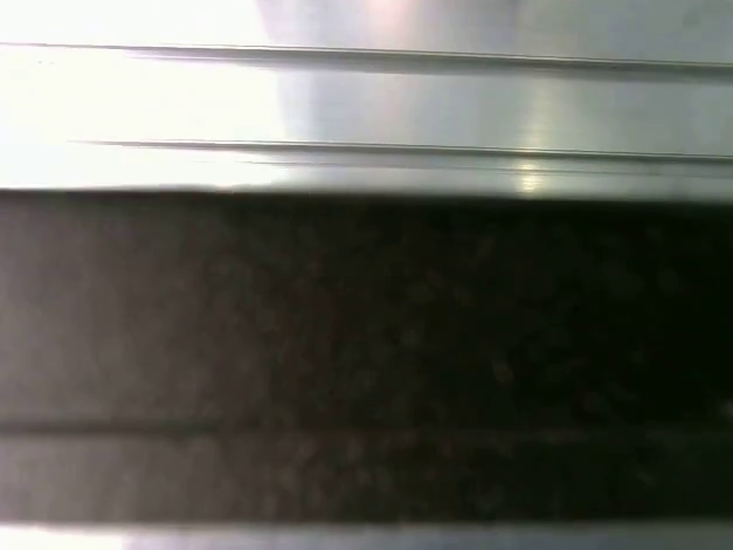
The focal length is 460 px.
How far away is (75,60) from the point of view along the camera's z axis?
19.0 centimetres

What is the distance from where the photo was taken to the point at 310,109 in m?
0.191

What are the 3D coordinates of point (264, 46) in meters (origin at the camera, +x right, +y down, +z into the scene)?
(-0.042, -0.094, 0.191)

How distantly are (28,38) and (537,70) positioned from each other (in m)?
0.211

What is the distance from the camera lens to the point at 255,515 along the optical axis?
0.155 m

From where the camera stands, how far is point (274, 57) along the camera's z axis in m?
0.191

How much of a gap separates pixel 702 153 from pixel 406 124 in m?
0.125

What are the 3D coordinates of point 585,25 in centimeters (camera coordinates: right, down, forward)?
(9.2, -10.5, 19.5)

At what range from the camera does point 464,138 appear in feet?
0.629

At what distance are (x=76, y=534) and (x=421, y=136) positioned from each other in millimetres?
193

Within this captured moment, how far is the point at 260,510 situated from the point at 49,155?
6.51 inches

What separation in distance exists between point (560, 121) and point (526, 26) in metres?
0.043

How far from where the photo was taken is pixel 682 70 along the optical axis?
0.195 m

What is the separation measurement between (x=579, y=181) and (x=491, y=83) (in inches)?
2.16

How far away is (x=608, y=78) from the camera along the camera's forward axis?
0.194 metres

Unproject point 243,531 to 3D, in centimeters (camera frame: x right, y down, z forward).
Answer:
(-4.2, 8.8, 15.5)

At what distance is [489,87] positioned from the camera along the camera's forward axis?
0.193m

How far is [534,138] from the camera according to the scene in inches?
7.58
